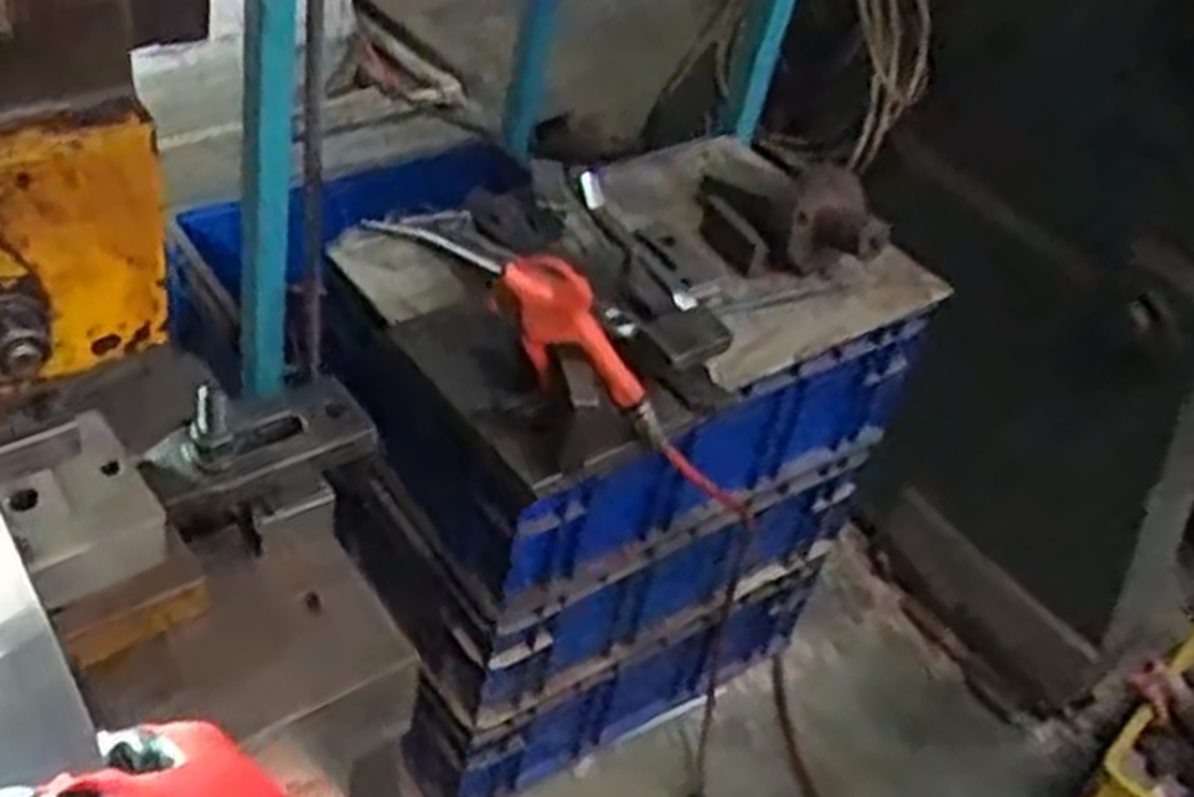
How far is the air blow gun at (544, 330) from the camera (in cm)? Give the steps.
Edges: (403, 222), (662, 448)
Actual size ~ 24.1 cm
Apparent size = sqrt((662 - 403)**2 + (448 - 222)**2) = 344 px
Focal length ~ 1260 px
Depth = focal length * actual size / apparent size = 1260 * 24.1 / 344 = 88.3 cm
